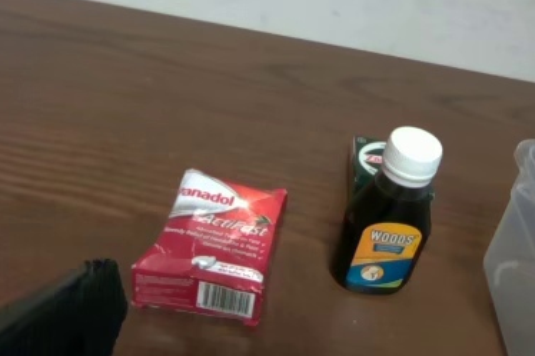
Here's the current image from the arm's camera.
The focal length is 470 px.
1. Left or right: which way must the jaws travel to line up with the dark bottle?
From what I can see, right.
2. Does the red-and-white Panadol box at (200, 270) appear on the right-hand side relative to the gripper? Write 1 for yes and 0 for no.
0
3. how much do we shift the wrist sideways to center the fingers on the white cap
Roughly is fine.
That's 43 mm to the right.
4. Quick check: fingertips to the white cap, along the approach axis, how far? Roughly is fine.
141 mm from the fingertips.
5. How far forward of the tool tip is the dark bottle, along the tool axis? Roughly is fine.
I'd say 137 mm.
